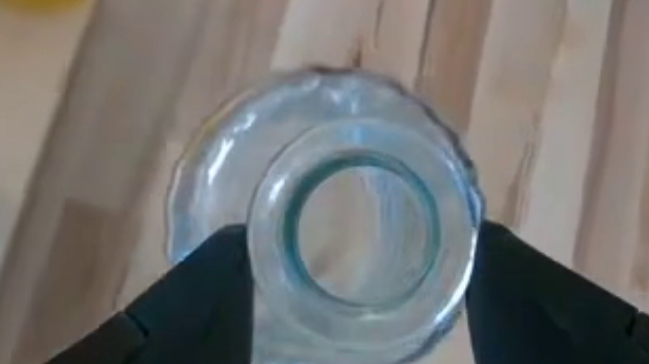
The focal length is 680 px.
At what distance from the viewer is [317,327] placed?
0.105 metres

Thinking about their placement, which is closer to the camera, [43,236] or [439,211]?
[439,211]

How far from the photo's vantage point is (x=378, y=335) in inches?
4.16

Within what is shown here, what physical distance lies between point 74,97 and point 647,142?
37.5cm

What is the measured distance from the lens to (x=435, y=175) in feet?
0.357

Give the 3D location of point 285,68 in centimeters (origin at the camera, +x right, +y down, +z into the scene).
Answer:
(-2.4, -6.9, 41.1)

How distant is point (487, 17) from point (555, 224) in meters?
0.143

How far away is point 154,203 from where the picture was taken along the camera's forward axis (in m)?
0.380

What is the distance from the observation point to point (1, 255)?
0.316 metres

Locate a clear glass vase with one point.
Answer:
[340,230]

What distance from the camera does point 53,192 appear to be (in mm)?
368

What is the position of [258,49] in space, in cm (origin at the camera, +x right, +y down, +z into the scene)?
(-4.1, -8.1, 40.9)

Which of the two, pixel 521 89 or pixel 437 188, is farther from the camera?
pixel 521 89

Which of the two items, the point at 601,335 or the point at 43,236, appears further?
the point at 43,236

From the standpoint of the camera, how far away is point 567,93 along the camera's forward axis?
462mm

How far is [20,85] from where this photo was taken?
0.327m

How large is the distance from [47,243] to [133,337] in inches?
12.68
